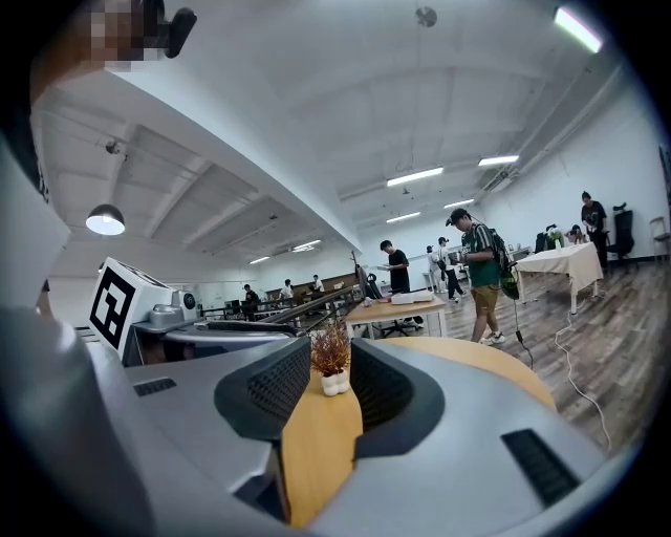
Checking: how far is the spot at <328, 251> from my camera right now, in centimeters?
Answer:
About 608.0cm.
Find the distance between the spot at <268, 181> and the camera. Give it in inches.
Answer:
Roughly 53.3in.
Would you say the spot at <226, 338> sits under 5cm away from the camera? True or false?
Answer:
False
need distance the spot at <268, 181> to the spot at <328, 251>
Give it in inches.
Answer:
Just about 187.1in.
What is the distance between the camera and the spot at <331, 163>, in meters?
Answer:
Estimated at 3.106m.
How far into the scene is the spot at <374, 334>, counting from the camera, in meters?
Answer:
About 2.917m.
